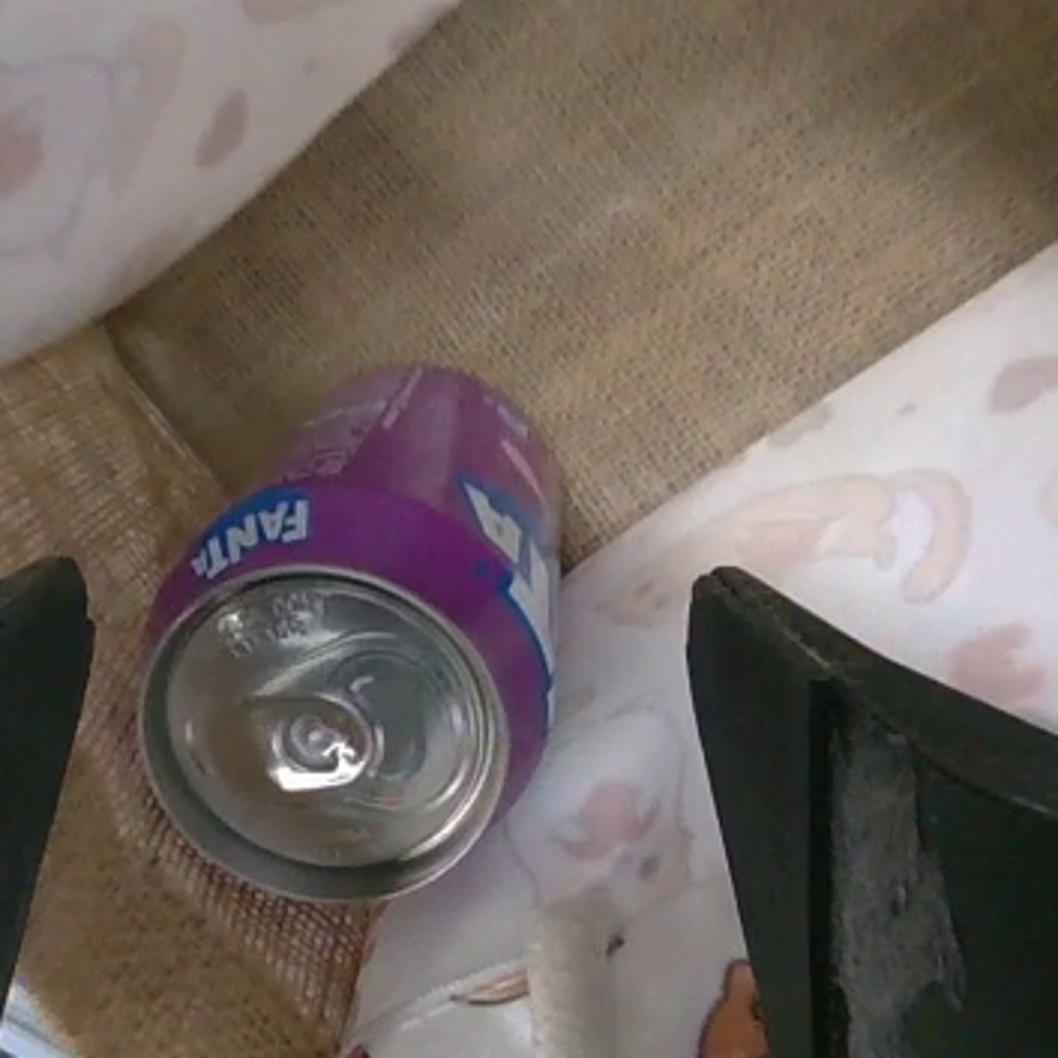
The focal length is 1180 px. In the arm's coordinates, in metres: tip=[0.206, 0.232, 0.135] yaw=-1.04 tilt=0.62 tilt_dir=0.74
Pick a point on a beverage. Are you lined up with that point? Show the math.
Beverage: pixel (352, 630)
Going straight down, the gripper lands at: (442, 497)
Gap right in the picture ≈ -0.010 m
Gap up in the picture ≈ -0.013 m
Picture right, in the arm's axes = (cos(yaw), sin(yaw)) = (cos(-1.04), sin(-1.04)) = (0.506, -0.862)
Picture up, in the arm's axes = (-sin(yaw), cos(yaw)) = (0.862, 0.506)
Move = gap right × picture right + gap up × picture up = -0.010 × (0.506, -0.862) + (-0.013) × (0.862, 0.506) = (-0.016, 0.002) m
New position = tip + move = (0.206, 0.232) + (-0.016, 0.002) = (0.190, 0.234) m
Distance to move = √((-0.016)² + 0.002²) = 0.016 m
Lined up (within 0.02 m)? 0.016 < 0.02, so yes
